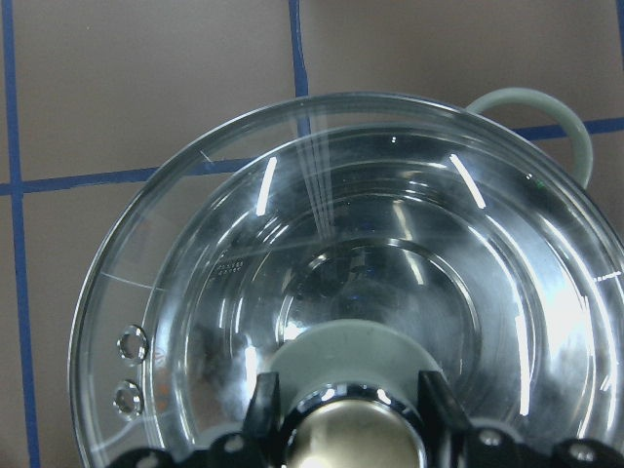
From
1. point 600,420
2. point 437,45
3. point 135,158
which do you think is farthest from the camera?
point 135,158

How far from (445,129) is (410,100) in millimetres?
19

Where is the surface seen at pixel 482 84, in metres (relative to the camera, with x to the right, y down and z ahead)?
(0.122, -0.109, 0.334)

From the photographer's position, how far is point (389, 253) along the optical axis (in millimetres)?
227

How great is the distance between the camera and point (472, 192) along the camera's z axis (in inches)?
8.07

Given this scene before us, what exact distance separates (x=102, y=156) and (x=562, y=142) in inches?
13.88

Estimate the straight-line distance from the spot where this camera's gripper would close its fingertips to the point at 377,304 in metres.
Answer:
0.076

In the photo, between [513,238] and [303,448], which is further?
[513,238]

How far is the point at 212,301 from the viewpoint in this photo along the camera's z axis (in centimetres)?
22.3

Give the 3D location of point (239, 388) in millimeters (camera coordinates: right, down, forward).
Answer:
(-39, 77, 221)

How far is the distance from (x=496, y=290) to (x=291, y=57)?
235 millimetres

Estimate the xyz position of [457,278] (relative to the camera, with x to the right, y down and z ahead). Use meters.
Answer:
(0.069, 0.024, 0.224)

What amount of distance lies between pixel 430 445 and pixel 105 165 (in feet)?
1.068

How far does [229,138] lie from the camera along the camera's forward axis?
206 millimetres

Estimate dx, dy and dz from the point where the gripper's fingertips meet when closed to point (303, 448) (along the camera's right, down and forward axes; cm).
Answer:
(-1.5, 0.4, -2.7)

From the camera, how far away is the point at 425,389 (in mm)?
143

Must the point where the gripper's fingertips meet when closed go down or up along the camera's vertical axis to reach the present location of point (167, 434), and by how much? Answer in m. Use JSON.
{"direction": "down", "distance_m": 0.035}

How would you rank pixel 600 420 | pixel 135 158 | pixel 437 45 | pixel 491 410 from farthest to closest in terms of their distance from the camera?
pixel 135 158 → pixel 437 45 → pixel 491 410 → pixel 600 420

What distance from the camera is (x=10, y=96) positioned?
37.1cm

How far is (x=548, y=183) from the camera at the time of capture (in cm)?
19.0

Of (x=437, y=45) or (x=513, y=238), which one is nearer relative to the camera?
(x=513, y=238)

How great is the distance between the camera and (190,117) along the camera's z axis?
35.5cm

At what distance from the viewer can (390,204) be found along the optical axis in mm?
219

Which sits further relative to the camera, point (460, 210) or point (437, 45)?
point (437, 45)

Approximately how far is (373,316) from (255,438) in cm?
12.4

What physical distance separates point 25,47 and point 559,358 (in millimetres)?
443

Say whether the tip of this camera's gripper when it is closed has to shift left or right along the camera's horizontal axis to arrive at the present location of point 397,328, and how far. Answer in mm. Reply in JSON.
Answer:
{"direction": "right", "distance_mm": 30}
